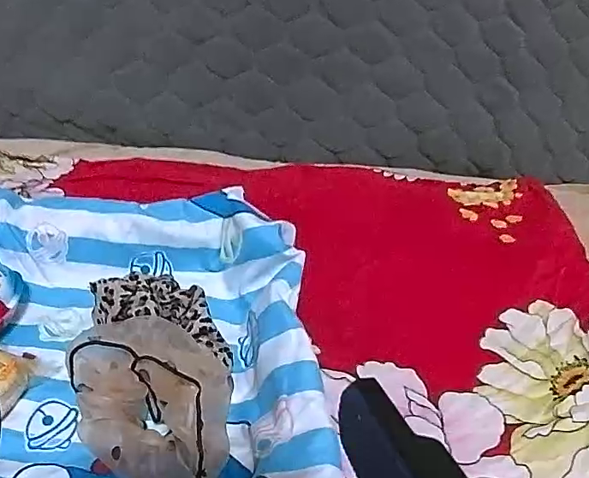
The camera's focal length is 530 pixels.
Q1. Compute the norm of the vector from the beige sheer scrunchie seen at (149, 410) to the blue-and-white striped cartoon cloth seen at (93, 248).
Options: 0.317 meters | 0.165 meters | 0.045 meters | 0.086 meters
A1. 0.165 meters

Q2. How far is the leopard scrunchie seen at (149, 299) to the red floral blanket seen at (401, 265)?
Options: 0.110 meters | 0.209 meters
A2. 0.209 meters

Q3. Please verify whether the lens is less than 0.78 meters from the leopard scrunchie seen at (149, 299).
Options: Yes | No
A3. Yes

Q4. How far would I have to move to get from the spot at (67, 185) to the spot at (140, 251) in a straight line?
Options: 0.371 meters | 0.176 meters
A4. 0.176 meters

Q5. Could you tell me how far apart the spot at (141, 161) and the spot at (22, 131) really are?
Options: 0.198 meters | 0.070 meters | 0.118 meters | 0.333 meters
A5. 0.198 meters

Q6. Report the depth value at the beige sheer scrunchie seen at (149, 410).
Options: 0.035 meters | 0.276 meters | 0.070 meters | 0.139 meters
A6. 0.276 meters

